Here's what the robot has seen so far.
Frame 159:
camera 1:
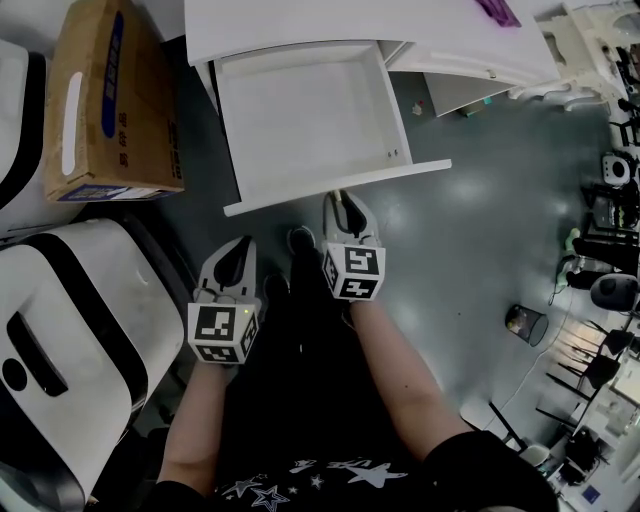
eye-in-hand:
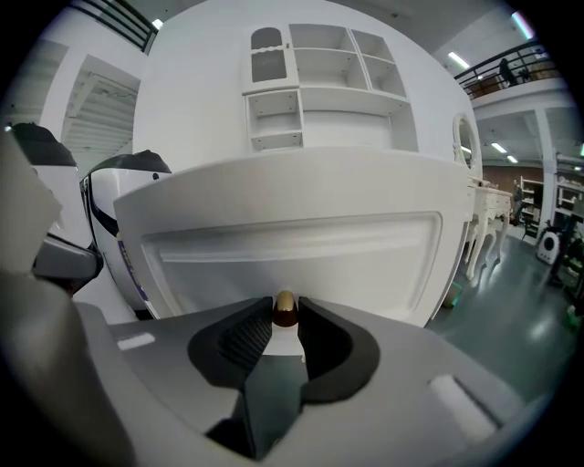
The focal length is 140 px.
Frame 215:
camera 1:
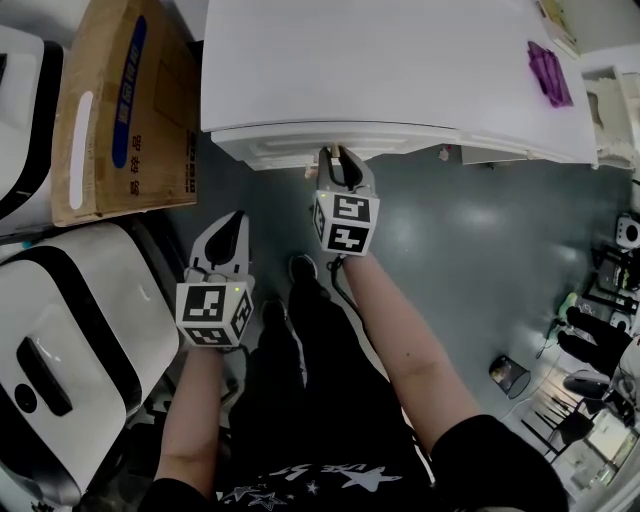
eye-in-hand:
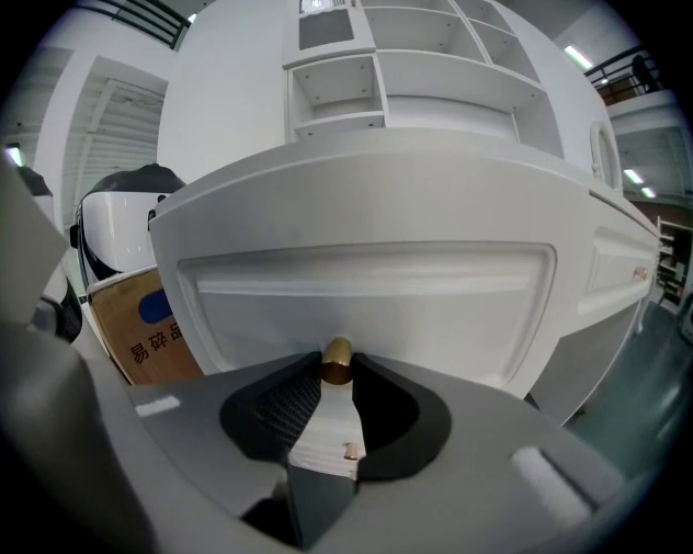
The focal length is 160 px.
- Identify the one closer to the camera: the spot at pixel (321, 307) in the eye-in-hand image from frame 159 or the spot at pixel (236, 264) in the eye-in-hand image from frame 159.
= spot at pixel (321, 307) in the eye-in-hand image from frame 159
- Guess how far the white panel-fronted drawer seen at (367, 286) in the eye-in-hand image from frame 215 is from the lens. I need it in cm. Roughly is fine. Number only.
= 11
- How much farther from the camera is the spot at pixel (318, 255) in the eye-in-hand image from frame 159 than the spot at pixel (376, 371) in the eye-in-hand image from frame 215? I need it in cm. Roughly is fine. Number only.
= 3
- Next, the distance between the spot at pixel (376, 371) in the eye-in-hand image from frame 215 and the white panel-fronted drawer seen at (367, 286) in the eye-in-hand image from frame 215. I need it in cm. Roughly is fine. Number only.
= 5
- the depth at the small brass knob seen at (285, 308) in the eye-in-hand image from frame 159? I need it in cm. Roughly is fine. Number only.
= 10
